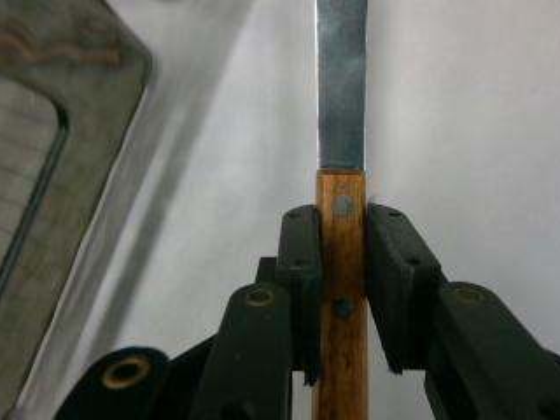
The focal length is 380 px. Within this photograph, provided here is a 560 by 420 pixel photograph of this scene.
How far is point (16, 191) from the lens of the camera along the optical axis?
10.4 cm

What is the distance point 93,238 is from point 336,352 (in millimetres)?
101

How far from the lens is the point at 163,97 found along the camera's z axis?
0.470 feet

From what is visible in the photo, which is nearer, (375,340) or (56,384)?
(375,340)

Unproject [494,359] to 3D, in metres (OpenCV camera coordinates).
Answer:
(0.030, 0.021, 0.051)

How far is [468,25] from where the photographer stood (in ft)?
0.43

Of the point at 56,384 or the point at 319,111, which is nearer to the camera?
the point at 319,111

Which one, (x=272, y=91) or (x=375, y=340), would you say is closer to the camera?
(x=375, y=340)

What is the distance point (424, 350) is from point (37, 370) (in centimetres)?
13.6

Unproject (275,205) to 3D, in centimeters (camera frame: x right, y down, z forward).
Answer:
(-0.1, -0.2, 13.5)

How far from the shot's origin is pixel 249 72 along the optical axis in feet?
0.46

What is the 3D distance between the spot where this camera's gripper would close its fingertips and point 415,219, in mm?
34

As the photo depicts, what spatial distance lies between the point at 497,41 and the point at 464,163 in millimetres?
47

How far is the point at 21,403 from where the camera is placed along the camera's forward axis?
0.14 m

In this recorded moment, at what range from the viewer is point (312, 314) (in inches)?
2.82

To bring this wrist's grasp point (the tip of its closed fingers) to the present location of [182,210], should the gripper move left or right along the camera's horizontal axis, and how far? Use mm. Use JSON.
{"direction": "left", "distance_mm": 53}

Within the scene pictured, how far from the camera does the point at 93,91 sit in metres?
0.12

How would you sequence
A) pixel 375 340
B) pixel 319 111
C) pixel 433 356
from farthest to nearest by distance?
pixel 375 340, pixel 319 111, pixel 433 356

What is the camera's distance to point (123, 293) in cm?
13.9

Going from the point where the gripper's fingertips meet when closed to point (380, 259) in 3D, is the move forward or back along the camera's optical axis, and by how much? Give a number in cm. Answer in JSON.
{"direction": "back", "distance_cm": 3.2}

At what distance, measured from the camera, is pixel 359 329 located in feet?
0.28

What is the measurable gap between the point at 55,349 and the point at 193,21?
0.423ft

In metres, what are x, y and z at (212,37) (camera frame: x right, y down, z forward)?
(-0.025, -0.064, 0.143)

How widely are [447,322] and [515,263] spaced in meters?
0.08

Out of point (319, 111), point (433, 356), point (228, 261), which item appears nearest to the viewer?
point (433, 356)

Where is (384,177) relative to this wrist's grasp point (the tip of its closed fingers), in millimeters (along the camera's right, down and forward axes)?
(18, -19, 19)
